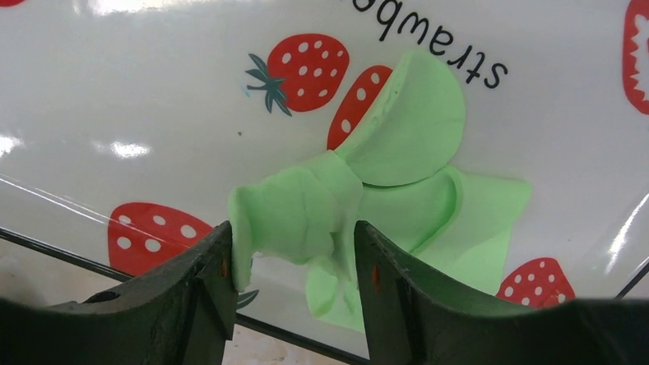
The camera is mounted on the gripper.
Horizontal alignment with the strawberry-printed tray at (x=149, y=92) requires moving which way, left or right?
I'd say left.
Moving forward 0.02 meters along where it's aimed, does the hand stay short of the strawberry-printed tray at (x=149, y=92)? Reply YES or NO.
YES
